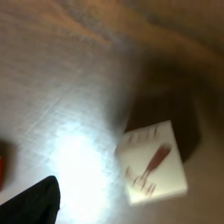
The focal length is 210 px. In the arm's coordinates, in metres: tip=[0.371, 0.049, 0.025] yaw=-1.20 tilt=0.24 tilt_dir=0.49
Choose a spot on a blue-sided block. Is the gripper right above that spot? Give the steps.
Blue-sided block: pixel (151, 169)
Going straight down, the gripper lands at: (140, 184)
Error right in the image: about 0.005 m
Error up in the image: about 0.009 m
Image right, in the arm's axes = (cos(yaw), sin(yaw)) = (cos(-1.20), sin(-1.20)) = (0.362, -0.932)
Image up, in the arm's axes = (-sin(yaw), cos(yaw)) = (0.932, 0.362)
Move = error right * image right + error up * image up = 0.005 * (0.362, -0.932) + 0.009 * (0.932, 0.362) = (0.010, -0.001) m
Goal = tip + move = (0.371, 0.049) + (0.010, -0.001) = (0.381, 0.048) m
Length of the move = sqrt(0.010^2 + (-0.001)^2) = 0.010 m
Lined up (within 0.02 m)? 0.010 < 0.02, so yes
